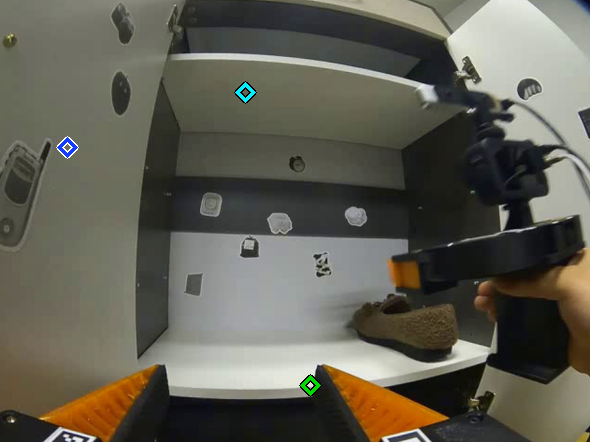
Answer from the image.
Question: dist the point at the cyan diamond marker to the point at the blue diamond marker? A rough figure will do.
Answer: 361 millimetres.

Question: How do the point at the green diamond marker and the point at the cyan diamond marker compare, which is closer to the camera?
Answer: The point at the green diamond marker.

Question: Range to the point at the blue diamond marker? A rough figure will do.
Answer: 126 millimetres.

